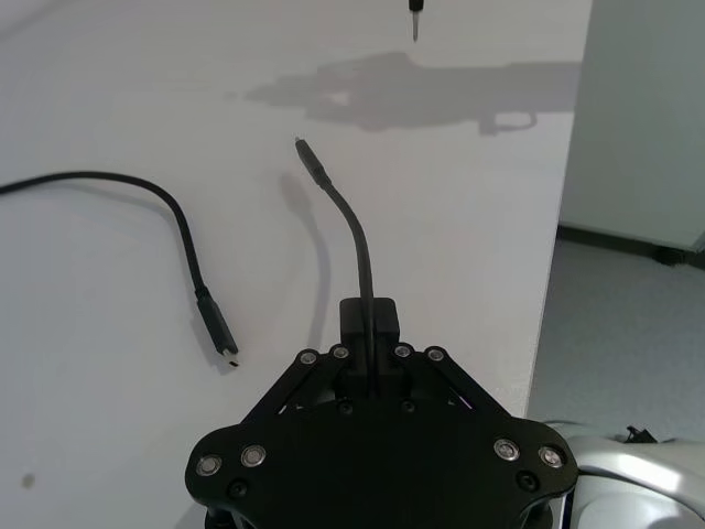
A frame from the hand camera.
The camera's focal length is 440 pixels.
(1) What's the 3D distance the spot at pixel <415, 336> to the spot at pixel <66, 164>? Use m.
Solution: 0.252 m
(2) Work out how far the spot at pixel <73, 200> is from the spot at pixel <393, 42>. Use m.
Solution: About 0.275 m, straight-line.
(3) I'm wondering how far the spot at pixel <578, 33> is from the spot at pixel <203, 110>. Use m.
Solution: 0.325 m
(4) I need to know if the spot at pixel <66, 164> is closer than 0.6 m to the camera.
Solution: yep
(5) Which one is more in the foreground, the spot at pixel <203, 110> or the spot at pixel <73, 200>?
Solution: The nearer one is the spot at pixel <73, 200>.
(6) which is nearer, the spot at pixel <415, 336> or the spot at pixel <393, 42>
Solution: The spot at pixel <415, 336> is closer to the camera.
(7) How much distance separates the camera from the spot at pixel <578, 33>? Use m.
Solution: 0.374 m from the camera.
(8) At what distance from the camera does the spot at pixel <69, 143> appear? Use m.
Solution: Somewhere near 0.296 m.
